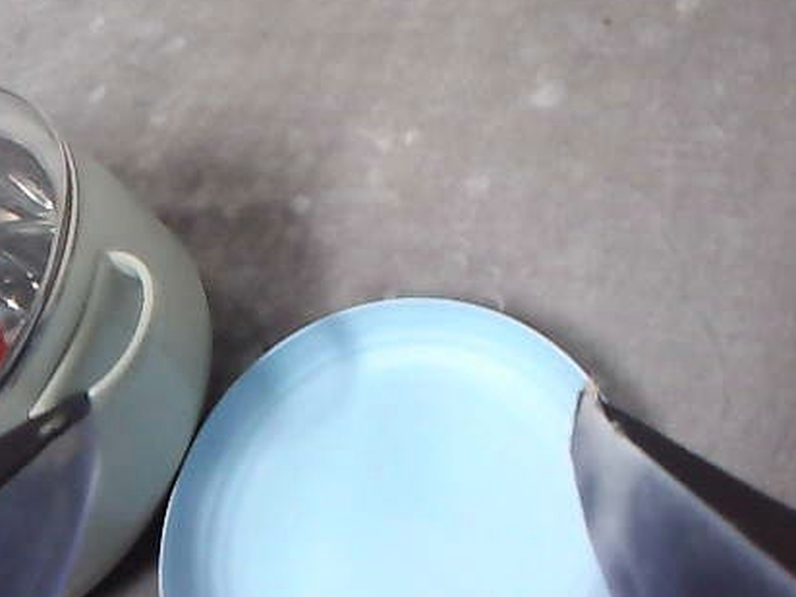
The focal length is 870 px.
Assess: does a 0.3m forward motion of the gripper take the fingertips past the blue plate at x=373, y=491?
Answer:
yes
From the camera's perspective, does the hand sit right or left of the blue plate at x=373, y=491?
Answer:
left
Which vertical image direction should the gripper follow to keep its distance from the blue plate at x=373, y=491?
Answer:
up
